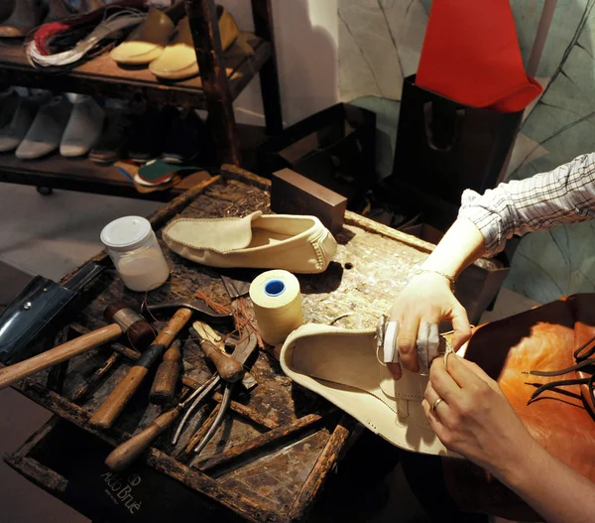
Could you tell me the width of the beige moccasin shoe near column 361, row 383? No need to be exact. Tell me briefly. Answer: roughly 5 inches
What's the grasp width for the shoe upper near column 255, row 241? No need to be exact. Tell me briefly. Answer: 3 inches
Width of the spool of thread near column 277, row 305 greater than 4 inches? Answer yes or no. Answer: No
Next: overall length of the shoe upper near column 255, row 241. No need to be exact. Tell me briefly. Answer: Approximately 11 inches.
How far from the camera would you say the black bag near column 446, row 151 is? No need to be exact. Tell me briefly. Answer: 47 inches or so.
